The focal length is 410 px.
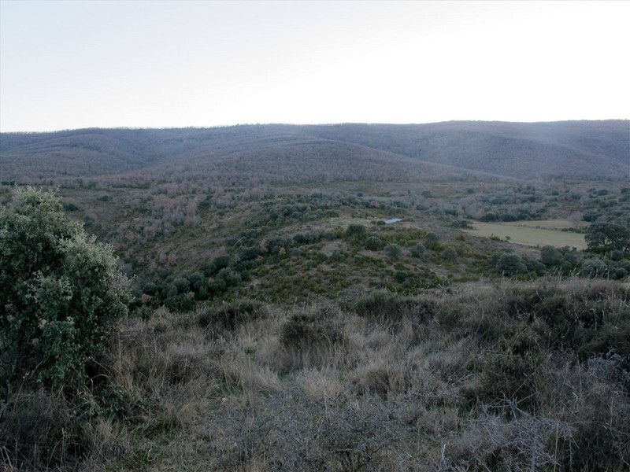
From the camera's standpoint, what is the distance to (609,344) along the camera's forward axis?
3.67m

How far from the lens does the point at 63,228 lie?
130 inches

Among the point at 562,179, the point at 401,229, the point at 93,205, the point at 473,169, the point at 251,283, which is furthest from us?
the point at 473,169

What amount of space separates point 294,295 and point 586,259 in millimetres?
10499

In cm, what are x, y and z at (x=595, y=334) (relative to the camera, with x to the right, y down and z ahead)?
(268, 94, 387)

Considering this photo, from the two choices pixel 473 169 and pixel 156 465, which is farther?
pixel 473 169

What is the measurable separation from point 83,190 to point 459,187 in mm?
39426

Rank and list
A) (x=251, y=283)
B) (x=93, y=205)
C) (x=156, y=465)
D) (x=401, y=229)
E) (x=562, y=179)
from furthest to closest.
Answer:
(x=562, y=179), (x=93, y=205), (x=401, y=229), (x=251, y=283), (x=156, y=465)

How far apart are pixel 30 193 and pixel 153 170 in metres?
64.7

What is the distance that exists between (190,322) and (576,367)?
4.80m

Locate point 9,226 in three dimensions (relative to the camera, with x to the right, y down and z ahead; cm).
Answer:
(-229, -7, 303)

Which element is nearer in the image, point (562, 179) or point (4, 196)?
point (4, 196)

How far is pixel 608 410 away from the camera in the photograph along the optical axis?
2.63 m

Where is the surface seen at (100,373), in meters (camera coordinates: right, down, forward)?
(-1.78, 1.14, 3.37)

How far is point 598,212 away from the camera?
78.1ft

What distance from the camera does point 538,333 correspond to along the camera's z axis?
412cm

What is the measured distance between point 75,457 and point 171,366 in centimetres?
124

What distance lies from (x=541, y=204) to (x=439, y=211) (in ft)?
24.0

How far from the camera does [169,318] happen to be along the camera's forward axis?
617 cm

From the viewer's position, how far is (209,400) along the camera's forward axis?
11.4 feet

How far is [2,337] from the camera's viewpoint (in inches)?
117

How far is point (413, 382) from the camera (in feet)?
11.5

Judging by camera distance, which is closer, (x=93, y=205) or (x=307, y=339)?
(x=307, y=339)
